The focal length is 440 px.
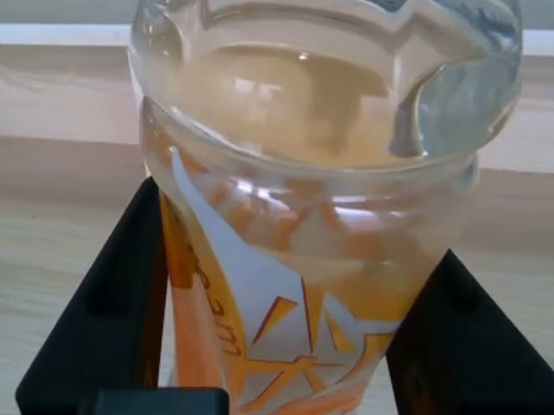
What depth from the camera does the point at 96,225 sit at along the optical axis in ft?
1.321

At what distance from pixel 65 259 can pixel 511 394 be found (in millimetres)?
368

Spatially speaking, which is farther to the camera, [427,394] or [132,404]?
[427,394]

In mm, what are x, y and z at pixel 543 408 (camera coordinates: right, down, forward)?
(39, 30, 70)

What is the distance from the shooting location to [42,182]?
461 millimetres

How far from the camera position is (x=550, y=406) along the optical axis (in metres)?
0.070

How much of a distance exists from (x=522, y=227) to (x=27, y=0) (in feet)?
1.684

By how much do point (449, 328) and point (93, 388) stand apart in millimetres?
61

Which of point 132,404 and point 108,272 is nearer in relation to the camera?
point 132,404

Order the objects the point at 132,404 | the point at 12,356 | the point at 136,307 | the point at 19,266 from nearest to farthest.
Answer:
1. the point at 132,404
2. the point at 136,307
3. the point at 12,356
4. the point at 19,266

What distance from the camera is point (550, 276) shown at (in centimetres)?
36.5

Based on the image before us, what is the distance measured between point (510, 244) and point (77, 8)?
0.435m

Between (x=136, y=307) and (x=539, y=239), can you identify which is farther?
(x=539, y=239)

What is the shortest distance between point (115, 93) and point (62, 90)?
6.9cm

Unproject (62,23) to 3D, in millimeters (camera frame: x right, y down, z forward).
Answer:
(-180, -155, 349)

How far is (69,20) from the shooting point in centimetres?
35.5

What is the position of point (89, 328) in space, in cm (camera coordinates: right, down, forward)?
(-3.3, 2.1, 7.4)

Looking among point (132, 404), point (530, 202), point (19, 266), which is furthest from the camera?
point (530, 202)

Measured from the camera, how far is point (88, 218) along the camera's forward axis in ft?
1.351

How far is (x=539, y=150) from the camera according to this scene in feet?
1.515

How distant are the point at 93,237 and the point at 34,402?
35.3cm

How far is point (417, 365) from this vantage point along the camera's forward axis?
88 mm

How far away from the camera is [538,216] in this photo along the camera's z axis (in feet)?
1.380
